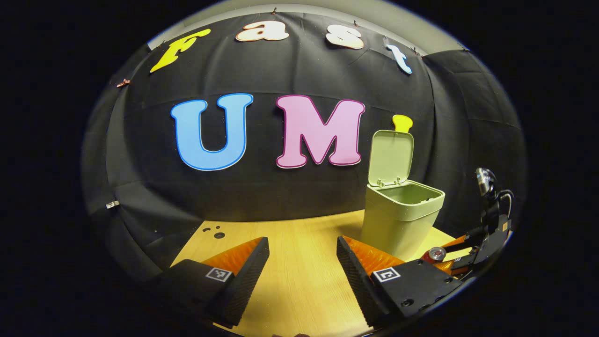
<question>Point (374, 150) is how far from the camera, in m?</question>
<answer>0.416 m</answer>
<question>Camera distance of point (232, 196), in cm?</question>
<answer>57.4 cm</answer>
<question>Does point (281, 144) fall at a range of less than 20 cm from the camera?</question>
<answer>Nope</answer>
